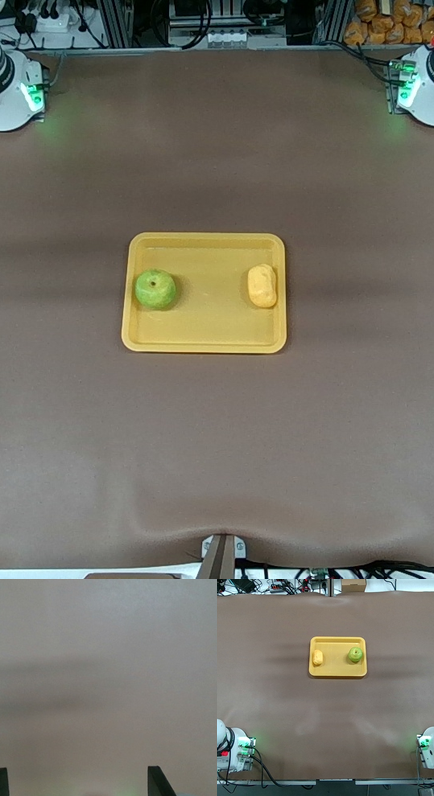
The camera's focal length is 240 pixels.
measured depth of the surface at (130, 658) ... 621 millimeters.
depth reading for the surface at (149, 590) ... 577 millimeters.
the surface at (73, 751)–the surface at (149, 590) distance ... 484 millimeters.
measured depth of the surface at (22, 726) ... 663 millimeters.
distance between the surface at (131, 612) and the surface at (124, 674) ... 159 millimeters.
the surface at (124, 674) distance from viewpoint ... 633 millimeters.
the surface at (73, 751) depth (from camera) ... 690 millimeters.
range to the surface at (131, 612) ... 590 millimeters.
